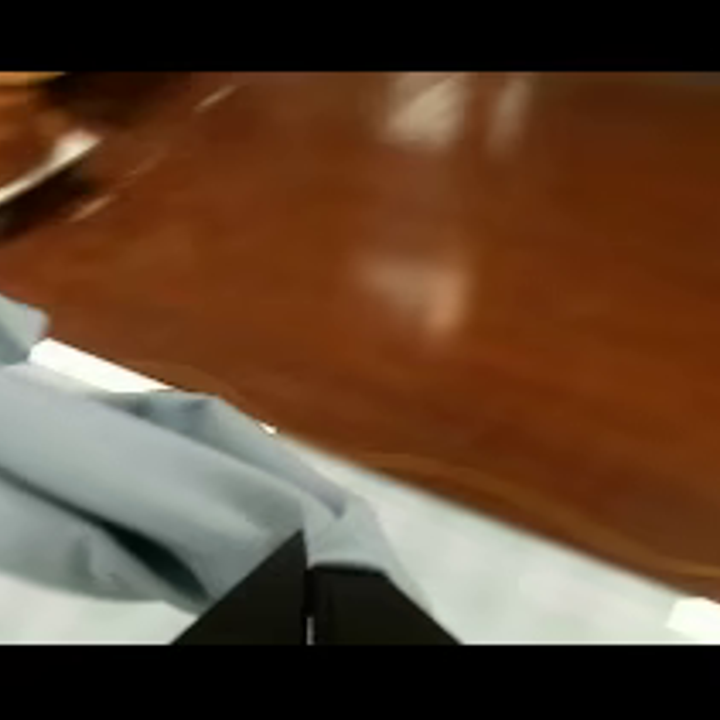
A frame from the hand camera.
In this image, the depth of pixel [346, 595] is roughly 15.5 cm.
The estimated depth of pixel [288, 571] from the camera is 16.2 cm.
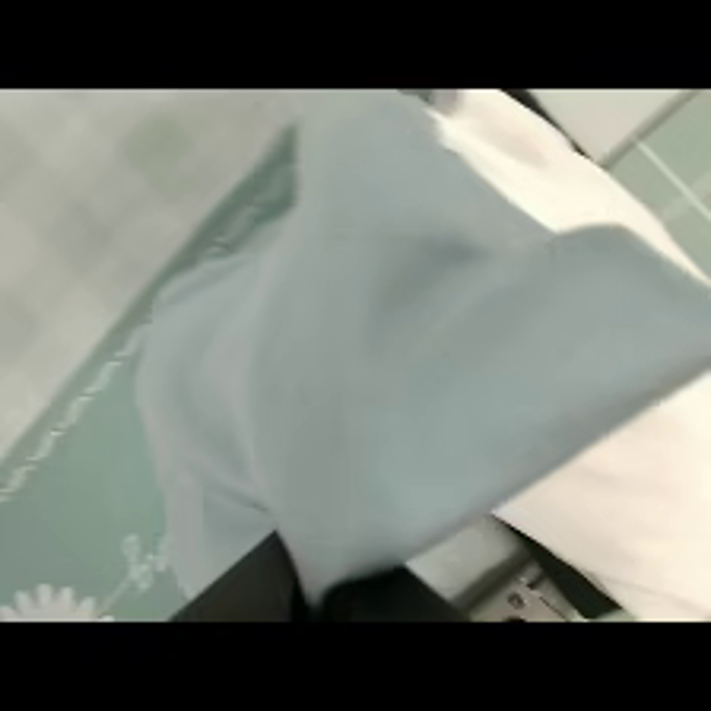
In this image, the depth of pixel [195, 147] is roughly 50.8 cm.
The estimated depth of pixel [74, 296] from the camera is 54.0 cm.
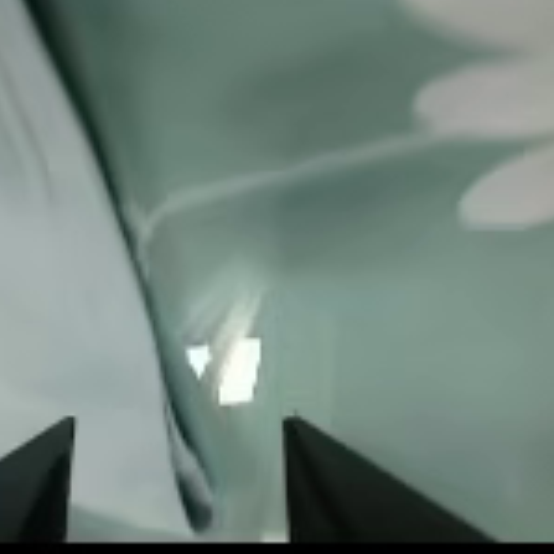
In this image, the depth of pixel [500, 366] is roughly 19.7 cm.
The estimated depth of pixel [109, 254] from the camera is 21.9 cm.
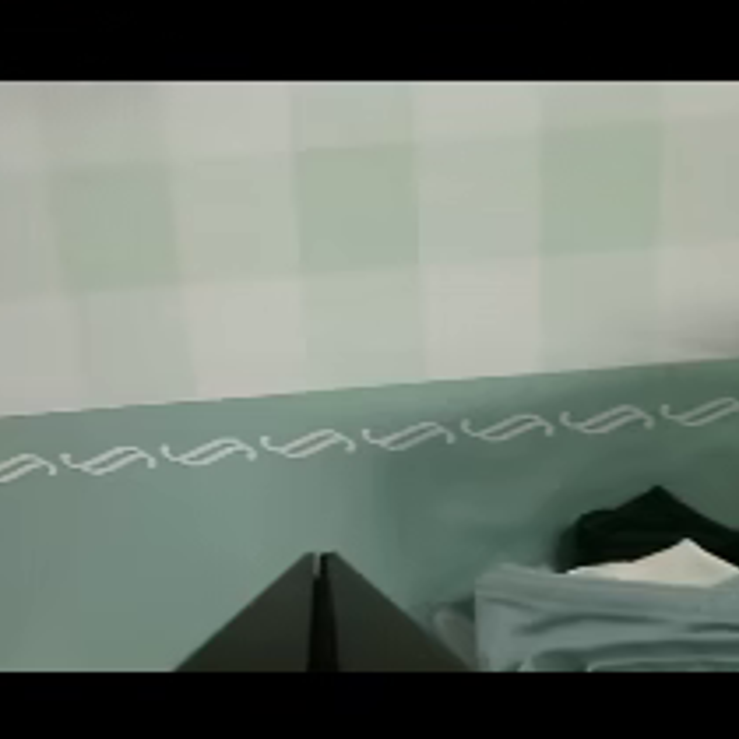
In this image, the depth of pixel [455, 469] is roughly 30.9 cm.
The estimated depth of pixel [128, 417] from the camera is 29.3 cm.
